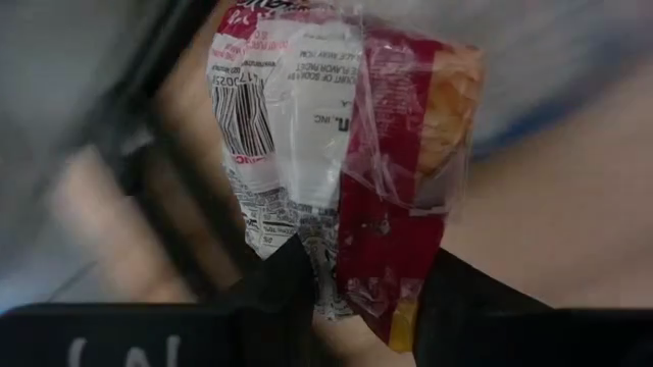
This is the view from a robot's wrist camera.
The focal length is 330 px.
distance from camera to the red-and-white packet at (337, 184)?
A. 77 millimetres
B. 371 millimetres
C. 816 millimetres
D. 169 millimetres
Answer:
A. 77 millimetres
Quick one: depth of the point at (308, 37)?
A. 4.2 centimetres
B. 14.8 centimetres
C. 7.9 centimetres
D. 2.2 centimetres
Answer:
C. 7.9 centimetres
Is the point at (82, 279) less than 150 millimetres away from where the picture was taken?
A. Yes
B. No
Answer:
B. No
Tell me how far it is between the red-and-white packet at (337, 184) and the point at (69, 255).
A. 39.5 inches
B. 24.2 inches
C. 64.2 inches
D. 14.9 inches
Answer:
D. 14.9 inches
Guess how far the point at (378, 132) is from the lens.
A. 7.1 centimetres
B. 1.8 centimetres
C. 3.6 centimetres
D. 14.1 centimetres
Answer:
A. 7.1 centimetres
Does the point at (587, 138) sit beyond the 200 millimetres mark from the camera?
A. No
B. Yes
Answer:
A. No
